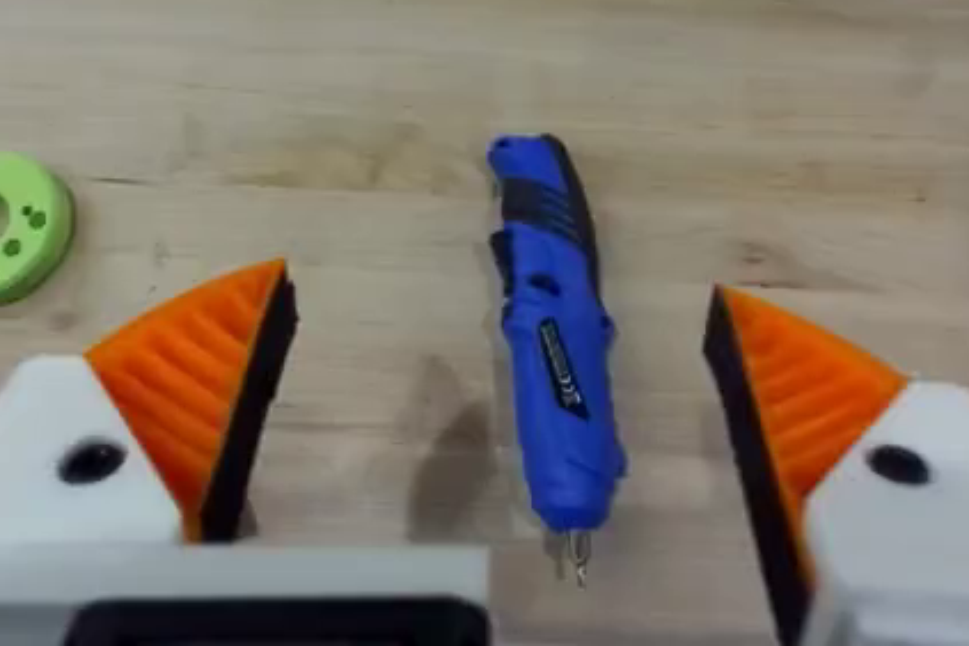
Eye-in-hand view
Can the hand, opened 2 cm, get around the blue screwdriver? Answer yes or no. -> no
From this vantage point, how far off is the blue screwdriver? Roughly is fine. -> 43 cm
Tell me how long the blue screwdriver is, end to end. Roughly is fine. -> 21 cm
